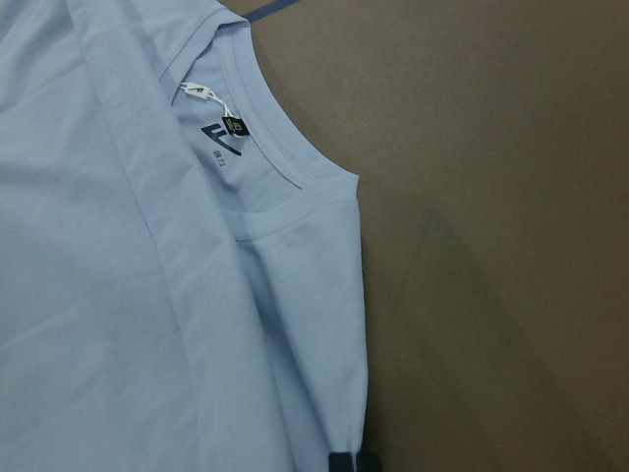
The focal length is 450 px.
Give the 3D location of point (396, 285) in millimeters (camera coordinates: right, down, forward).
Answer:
(44, 28, 248)

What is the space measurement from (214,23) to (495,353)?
28.9cm

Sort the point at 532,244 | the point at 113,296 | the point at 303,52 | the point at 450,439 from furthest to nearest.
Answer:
the point at 303,52 → the point at 113,296 → the point at 532,244 → the point at 450,439

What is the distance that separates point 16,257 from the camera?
0.29 metres

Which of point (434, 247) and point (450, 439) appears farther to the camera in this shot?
point (434, 247)

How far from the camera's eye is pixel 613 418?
0.21 meters

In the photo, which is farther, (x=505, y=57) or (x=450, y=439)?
(x=505, y=57)

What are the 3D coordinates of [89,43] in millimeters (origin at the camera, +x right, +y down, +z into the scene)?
(-168, -142, 337)

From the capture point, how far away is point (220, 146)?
0.968 ft

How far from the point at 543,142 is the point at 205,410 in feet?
0.78

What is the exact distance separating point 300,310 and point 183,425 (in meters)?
0.09

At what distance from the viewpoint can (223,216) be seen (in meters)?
0.25

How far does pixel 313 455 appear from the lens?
8.28 inches

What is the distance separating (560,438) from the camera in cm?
21.3

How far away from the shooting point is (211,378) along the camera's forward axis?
220mm

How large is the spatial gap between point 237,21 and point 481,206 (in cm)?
21.7

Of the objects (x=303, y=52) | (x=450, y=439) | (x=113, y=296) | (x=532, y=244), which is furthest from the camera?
(x=303, y=52)

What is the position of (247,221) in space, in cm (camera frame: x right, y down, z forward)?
(-4.1, -0.8, 27.0)

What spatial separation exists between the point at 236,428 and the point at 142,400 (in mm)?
72

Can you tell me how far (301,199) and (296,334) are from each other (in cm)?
8.2

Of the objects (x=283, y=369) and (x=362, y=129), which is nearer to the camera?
(x=283, y=369)

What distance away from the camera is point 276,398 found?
207mm

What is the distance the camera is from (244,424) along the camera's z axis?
0.20 meters
